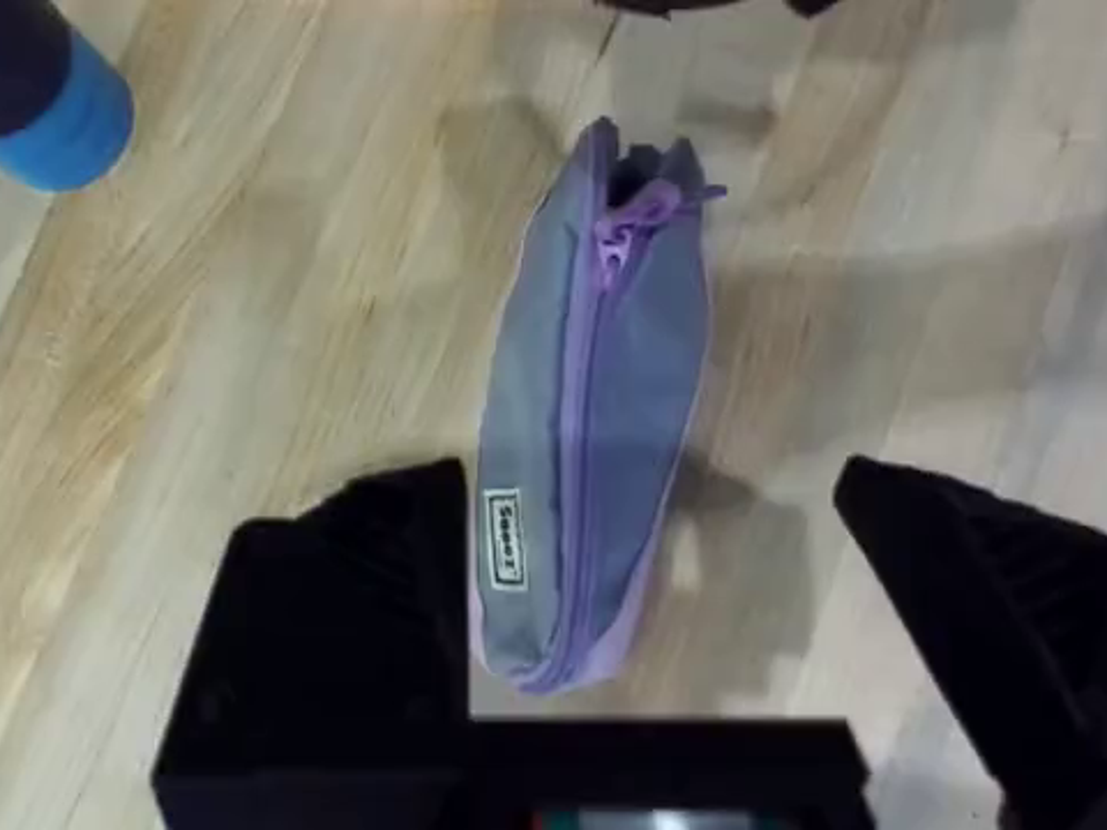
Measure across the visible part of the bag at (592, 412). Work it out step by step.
Real size: about 8.0 cm
Endpoints: (490, 387), (682, 435)
Size in the image = sqrt((682 - 490)^2 + (435 - 387)^2) = 198 px
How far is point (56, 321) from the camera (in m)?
0.413
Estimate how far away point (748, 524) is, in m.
0.371
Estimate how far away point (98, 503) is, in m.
0.399
